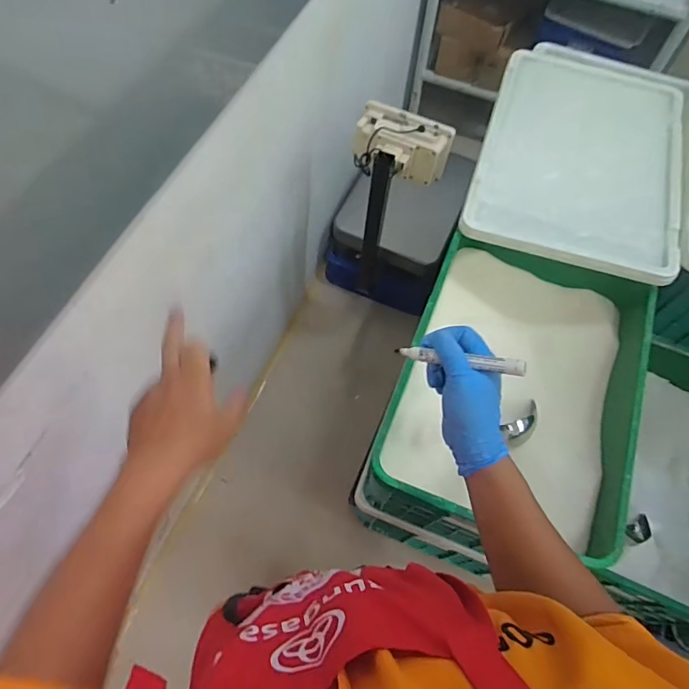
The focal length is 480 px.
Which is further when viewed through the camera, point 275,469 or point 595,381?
point 275,469

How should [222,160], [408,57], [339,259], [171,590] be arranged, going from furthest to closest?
1. [408,57]
2. [339,259]
3. [171,590]
4. [222,160]

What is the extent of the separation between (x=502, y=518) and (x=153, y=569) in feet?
4.254

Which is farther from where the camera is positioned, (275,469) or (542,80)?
(275,469)

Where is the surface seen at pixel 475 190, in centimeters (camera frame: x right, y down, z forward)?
(28.1, -32.9, 102.6)

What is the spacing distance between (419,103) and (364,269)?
1176mm

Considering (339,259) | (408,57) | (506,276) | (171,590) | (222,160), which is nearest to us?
(222,160)

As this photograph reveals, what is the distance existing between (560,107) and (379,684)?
1308 mm

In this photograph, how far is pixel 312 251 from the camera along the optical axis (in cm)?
171.9

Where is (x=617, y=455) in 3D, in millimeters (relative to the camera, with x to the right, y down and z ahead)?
(491, 200, 862)

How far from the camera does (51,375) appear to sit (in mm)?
692

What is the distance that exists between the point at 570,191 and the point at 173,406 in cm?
103.5

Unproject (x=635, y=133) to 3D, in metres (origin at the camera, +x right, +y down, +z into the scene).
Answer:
(0.695, -0.505, 1.145)

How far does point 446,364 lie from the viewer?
492mm

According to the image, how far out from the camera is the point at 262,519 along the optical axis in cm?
181.9

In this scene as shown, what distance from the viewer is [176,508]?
148.0 cm

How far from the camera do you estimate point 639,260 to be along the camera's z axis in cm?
100.5

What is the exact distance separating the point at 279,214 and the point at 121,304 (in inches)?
24.59

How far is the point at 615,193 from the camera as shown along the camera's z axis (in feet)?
3.530

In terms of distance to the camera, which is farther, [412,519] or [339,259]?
[339,259]

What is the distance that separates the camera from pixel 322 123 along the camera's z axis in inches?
54.52

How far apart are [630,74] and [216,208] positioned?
1.103 m

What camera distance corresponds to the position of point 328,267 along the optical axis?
182.0 centimetres
